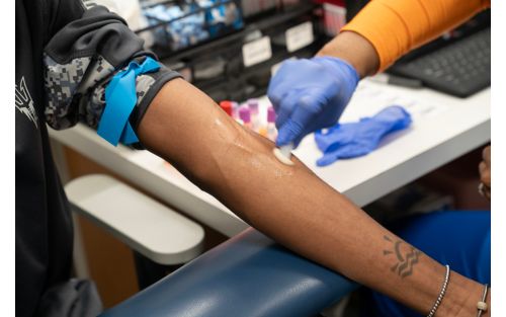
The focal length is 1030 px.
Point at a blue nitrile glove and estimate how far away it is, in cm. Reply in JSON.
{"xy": [359, 135], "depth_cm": 158.5}
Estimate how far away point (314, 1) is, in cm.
184.3
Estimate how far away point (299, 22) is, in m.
1.820
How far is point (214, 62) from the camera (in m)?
1.730
